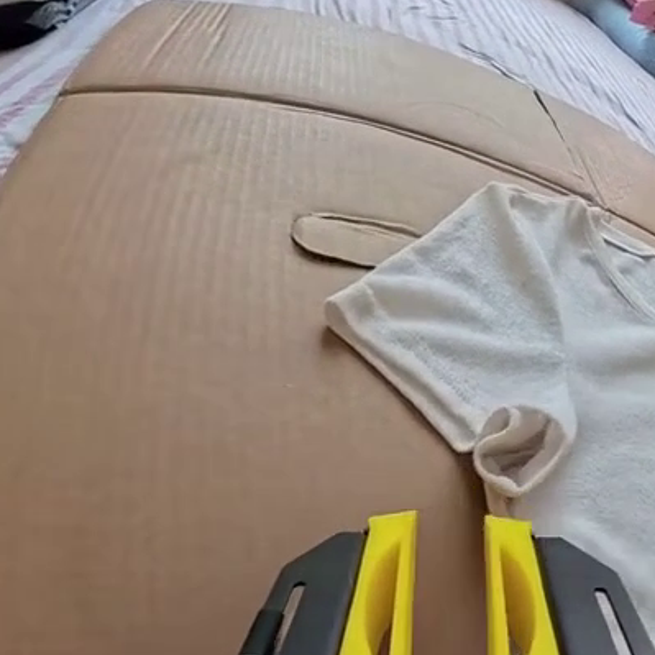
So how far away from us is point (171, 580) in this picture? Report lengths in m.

0.184 m

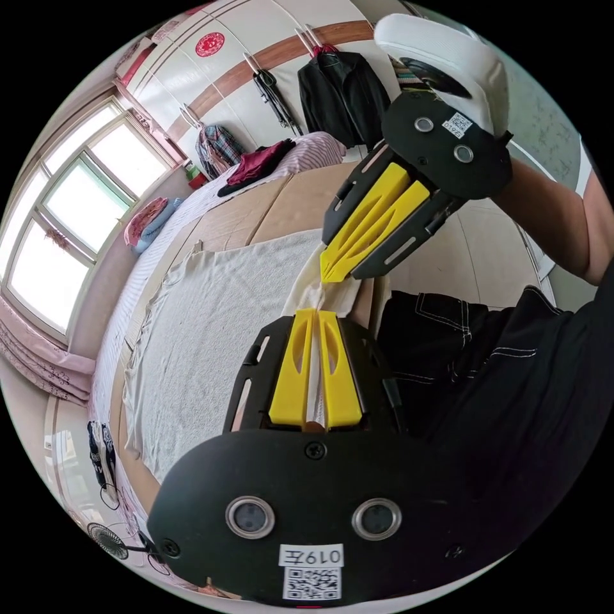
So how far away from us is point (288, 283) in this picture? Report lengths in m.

0.304 m

